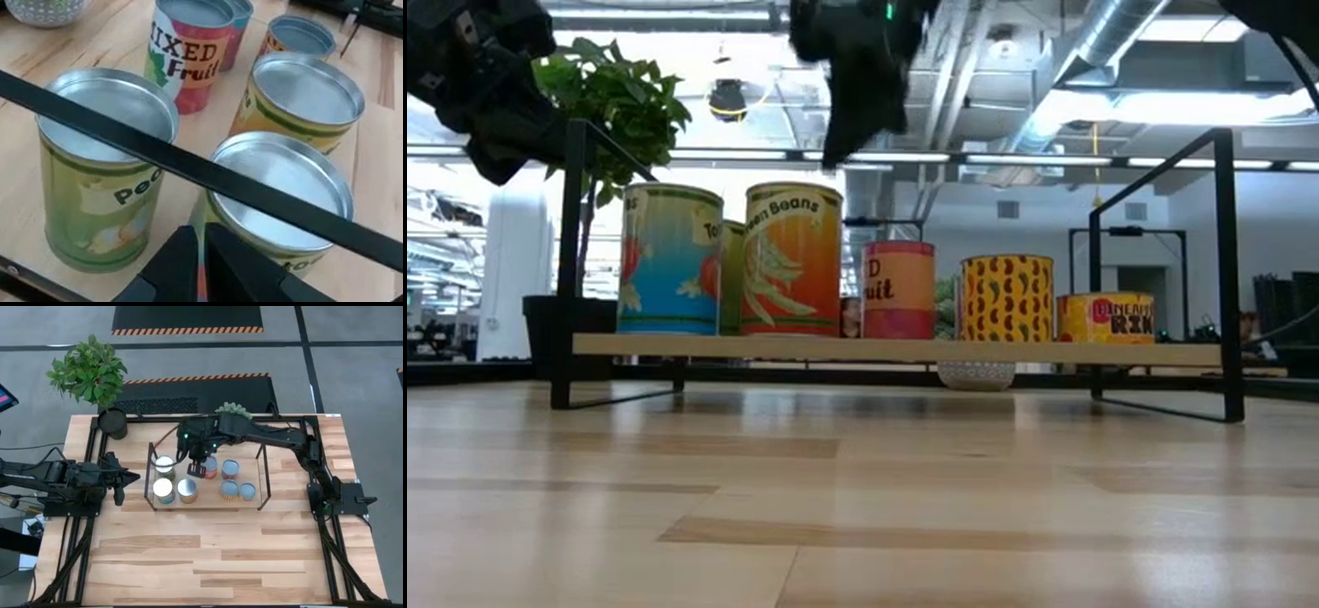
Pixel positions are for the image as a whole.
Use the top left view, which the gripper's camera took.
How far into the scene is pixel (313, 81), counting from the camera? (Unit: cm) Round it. 26
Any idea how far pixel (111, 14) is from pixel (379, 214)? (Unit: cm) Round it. 40
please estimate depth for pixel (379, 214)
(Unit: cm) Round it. 40
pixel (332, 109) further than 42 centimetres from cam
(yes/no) No.
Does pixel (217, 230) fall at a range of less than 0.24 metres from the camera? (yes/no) Yes.
